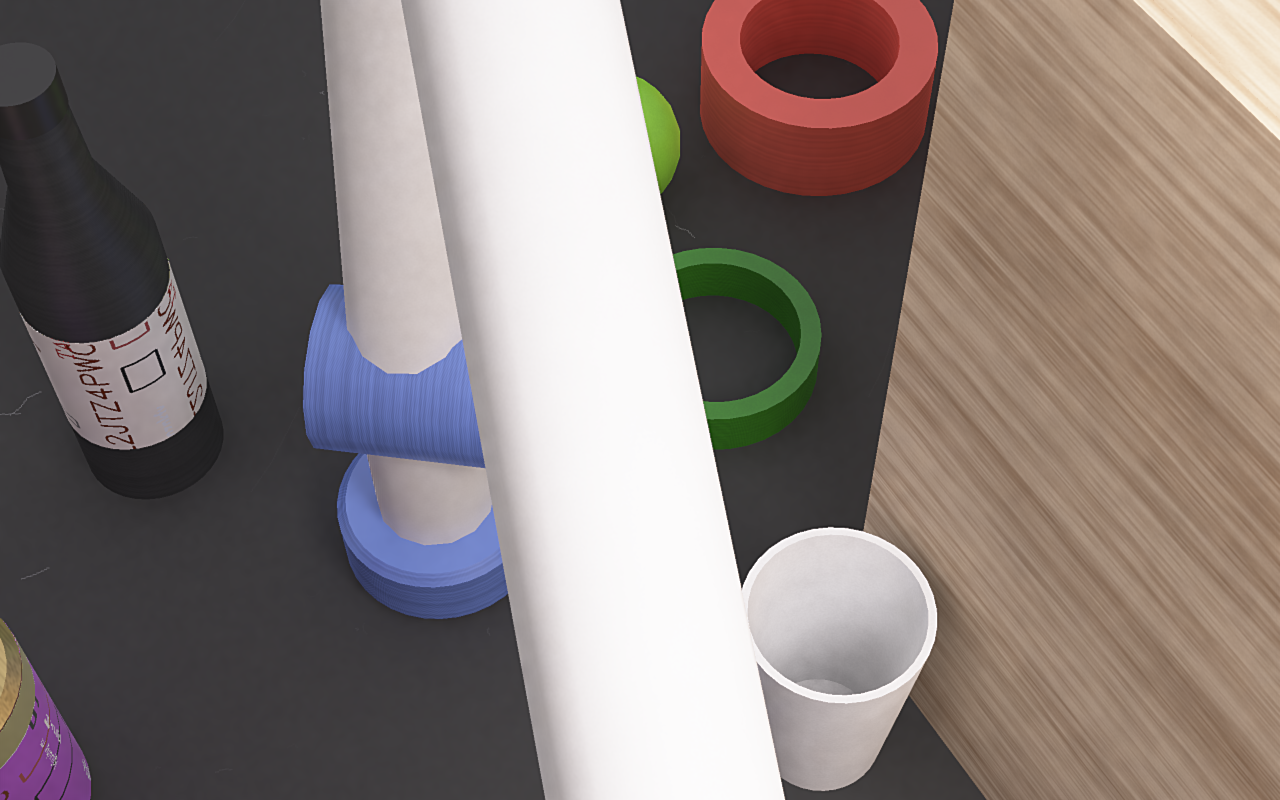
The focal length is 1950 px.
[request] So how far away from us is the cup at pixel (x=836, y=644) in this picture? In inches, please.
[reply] 30.3 inches
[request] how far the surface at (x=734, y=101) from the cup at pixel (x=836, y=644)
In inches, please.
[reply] 10.9 inches
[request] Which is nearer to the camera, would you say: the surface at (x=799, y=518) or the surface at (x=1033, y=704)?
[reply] the surface at (x=1033, y=704)
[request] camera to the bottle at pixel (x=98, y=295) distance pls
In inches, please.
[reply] 28.7 inches
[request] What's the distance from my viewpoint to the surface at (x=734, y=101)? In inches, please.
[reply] 35.8 inches
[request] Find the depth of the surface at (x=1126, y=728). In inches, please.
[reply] 24.6 inches
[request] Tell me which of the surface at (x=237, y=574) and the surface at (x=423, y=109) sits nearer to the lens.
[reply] the surface at (x=423, y=109)
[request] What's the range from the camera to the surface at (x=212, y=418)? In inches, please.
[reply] 33.1 inches
